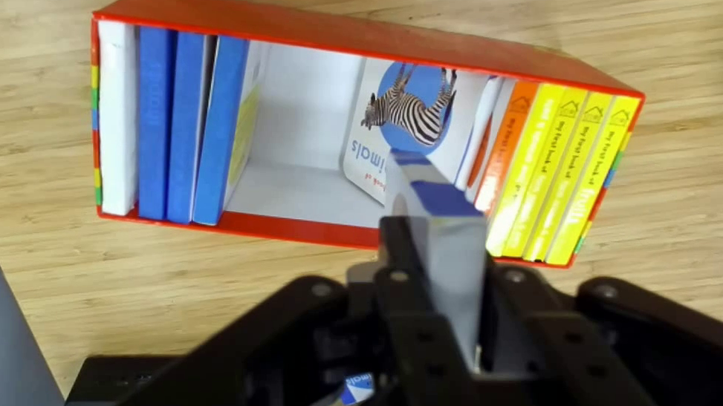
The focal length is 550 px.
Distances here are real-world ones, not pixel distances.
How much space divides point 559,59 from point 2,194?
0.378 meters

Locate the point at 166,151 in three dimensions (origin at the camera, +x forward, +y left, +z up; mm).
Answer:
(270, 99, 26)

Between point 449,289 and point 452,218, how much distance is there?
1.8 cm

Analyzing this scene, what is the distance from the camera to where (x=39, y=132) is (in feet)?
1.152

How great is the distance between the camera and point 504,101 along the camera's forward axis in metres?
0.270

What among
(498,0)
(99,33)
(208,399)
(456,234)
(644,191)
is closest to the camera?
(208,399)

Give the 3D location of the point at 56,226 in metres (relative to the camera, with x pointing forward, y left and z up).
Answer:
(0.388, 0.223, -0.017)

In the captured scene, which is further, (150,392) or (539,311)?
(539,311)

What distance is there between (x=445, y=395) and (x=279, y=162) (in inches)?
12.01

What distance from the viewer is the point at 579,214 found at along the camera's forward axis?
11.93 inches

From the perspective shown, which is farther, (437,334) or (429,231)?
(429,231)

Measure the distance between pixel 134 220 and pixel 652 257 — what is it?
0.385m

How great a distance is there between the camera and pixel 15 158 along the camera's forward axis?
0.359 metres

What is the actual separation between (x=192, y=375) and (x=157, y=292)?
361 mm

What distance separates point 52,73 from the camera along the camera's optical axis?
332mm

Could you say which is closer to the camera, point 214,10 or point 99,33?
point 99,33

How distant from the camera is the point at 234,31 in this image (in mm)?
239

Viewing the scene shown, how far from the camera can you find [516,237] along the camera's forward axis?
0.309 metres

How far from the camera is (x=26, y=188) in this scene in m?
0.371

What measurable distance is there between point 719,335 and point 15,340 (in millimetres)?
1381

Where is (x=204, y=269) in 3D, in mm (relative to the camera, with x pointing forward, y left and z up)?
(418, 122, -51)

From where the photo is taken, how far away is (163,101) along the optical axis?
0.839ft

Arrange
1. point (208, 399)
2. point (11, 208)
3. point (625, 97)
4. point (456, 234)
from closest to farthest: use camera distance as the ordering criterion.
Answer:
1. point (208, 399)
2. point (456, 234)
3. point (625, 97)
4. point (11, 208)
